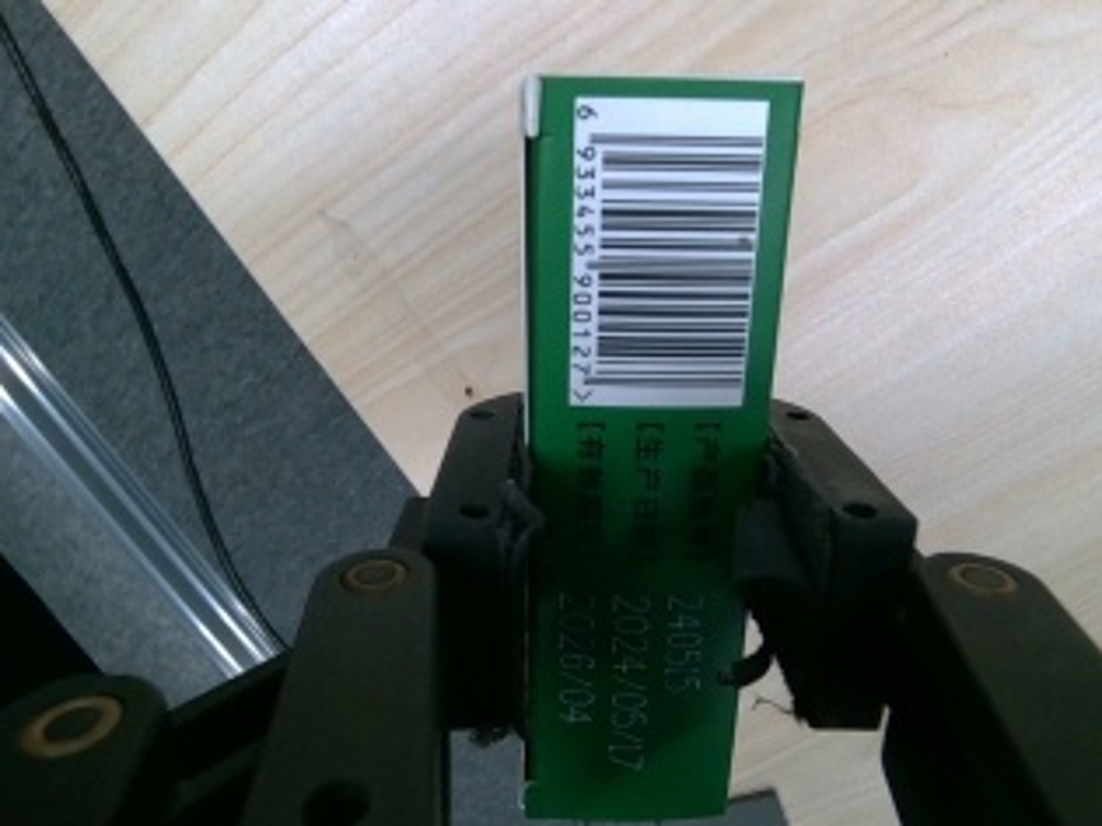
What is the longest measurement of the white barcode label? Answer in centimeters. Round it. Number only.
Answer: 3
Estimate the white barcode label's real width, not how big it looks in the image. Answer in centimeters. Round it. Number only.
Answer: 2
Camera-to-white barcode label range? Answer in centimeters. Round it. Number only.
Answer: 8
